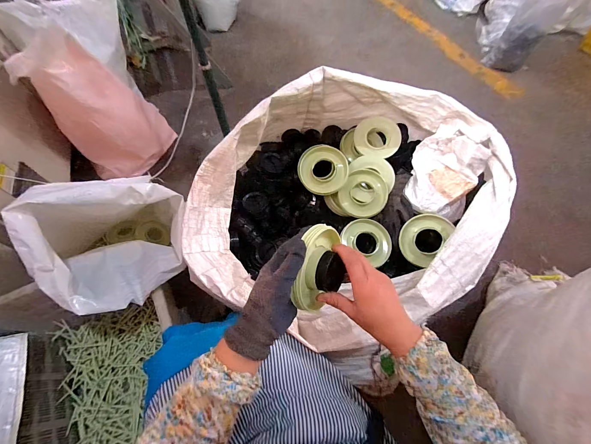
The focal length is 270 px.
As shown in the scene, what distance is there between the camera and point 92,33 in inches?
41.24

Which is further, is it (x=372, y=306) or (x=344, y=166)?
(x=344, y=166)

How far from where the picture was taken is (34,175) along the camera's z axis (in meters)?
0.911

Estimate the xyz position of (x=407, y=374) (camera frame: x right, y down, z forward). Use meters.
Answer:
(0.140, 0.191, 0.333)

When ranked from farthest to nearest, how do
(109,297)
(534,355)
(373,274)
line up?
(109,297) > (534,355) > (373,274)

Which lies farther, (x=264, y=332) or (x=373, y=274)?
(x=373, y=274)

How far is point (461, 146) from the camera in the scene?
65.4 centimetres

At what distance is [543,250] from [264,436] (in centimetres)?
132.3

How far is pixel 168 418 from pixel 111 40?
1.386m

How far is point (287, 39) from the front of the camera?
75.14 inches

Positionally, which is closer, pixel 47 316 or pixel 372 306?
pixel 372 306

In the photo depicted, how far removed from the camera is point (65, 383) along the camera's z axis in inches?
31.35

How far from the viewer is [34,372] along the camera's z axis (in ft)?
2.351

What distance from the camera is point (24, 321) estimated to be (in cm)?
75.6

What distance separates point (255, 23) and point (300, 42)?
37.8 cm

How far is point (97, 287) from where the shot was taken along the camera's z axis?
27.88 inches

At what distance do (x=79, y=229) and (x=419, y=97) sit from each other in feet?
3.742

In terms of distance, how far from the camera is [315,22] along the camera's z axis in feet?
7.088

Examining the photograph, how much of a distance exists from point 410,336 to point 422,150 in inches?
20.68

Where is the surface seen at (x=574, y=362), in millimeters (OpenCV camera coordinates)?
(381, 192, 364)

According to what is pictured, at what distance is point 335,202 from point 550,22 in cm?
199.0

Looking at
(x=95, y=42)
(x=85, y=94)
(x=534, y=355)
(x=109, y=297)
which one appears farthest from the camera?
(x=95, y=42)

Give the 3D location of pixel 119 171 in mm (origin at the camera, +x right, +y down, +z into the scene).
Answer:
(-822, -237, 1245)
